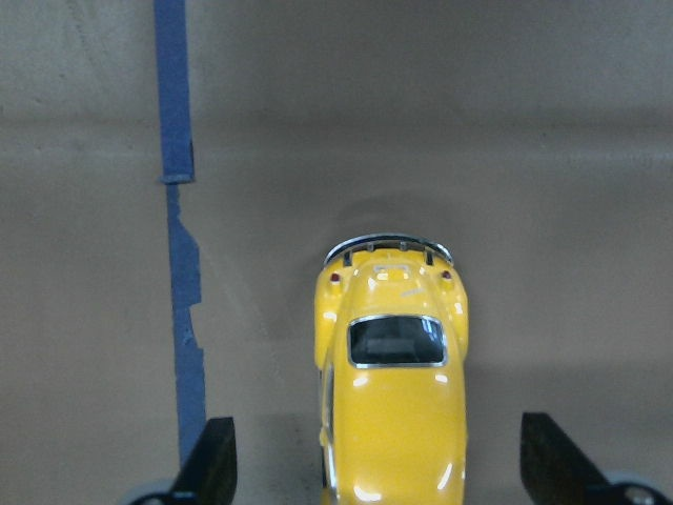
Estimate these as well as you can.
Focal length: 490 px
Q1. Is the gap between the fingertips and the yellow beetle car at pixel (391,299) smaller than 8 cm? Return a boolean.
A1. True

